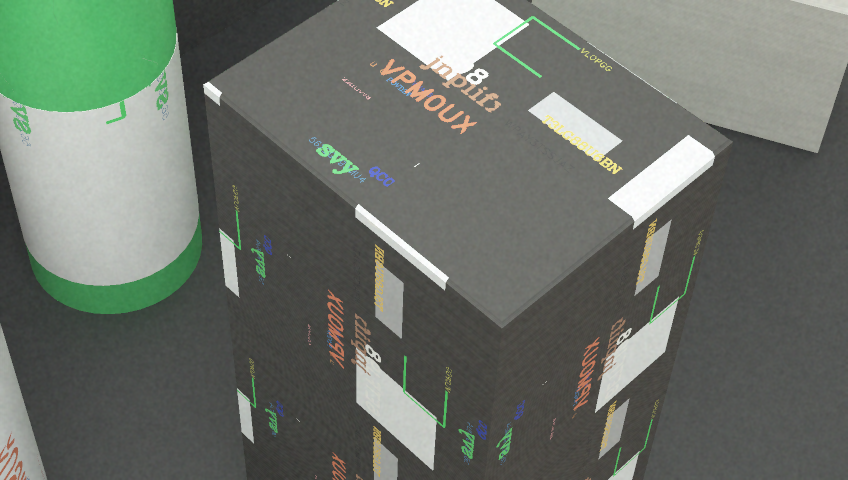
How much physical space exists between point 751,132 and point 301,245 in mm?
264

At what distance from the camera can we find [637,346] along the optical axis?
14.15 inches

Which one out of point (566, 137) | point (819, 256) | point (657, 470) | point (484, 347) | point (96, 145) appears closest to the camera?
point (484, 347)

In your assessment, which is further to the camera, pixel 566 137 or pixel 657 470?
pixel 657 470

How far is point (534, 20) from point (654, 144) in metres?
0.043

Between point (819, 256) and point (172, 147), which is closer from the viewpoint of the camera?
point (172, 147)

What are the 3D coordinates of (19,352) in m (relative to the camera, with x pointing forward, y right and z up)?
(0.495, -0.126, -0.035)

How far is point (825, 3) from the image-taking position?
0.509 metres

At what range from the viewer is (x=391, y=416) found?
1.165ft

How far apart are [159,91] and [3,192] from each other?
0.115m

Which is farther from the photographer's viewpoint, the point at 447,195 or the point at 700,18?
the point at 700,18

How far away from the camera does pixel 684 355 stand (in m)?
0.502

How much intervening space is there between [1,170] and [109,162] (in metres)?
0.106

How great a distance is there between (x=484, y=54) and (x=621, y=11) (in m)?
0.211

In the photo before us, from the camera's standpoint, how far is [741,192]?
0.546 m

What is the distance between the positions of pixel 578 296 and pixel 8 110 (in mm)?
199

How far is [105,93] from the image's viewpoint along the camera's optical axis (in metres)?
0.431

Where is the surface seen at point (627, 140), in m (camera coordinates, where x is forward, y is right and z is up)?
(0.324, 0.042, 0.020)

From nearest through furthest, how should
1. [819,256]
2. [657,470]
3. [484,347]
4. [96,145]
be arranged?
1. [484,347]
2. [96,145]
3. [657,470]
4. [819,256]

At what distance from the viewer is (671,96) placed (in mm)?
560

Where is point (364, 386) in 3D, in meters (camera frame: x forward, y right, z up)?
(0.357, -0.013, -0.033)

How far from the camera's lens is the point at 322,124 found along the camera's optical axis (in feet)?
1.065

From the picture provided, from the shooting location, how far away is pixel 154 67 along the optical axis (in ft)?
1.440
